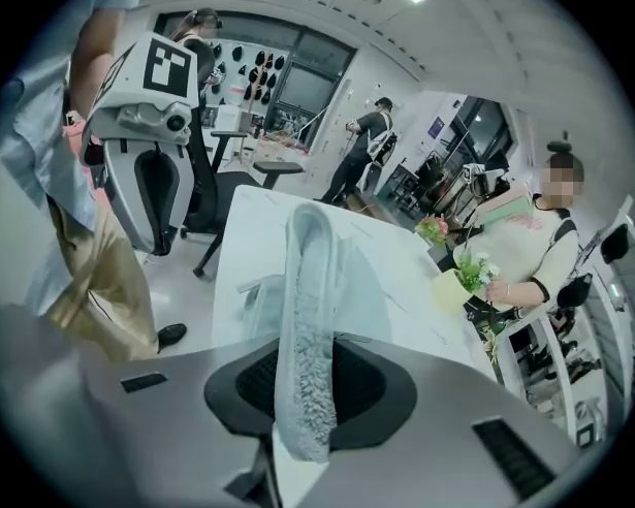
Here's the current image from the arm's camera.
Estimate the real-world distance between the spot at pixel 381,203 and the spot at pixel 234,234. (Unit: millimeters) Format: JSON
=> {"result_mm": 2994}
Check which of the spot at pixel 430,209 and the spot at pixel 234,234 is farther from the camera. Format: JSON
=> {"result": "spot at pixel 430,209"}
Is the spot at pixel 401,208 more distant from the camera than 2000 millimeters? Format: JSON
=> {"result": true}
